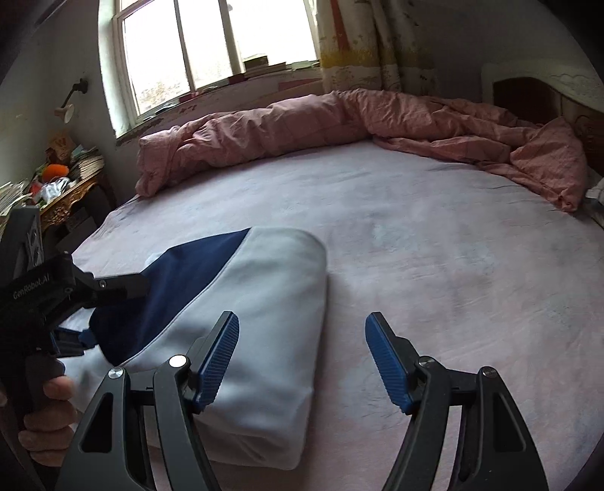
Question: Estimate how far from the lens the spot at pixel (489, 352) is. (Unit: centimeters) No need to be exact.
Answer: 14 centimeters.

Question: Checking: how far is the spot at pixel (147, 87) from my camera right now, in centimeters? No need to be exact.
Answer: 90 centimeters.

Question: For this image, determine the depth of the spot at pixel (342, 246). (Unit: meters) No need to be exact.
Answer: 0.31 meters.

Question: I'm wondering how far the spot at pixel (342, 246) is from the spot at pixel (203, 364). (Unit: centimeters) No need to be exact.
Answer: 26 centimeters.

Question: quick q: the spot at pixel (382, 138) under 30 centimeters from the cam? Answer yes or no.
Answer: No.

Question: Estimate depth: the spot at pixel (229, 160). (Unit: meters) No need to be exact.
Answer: 0.75 meters.

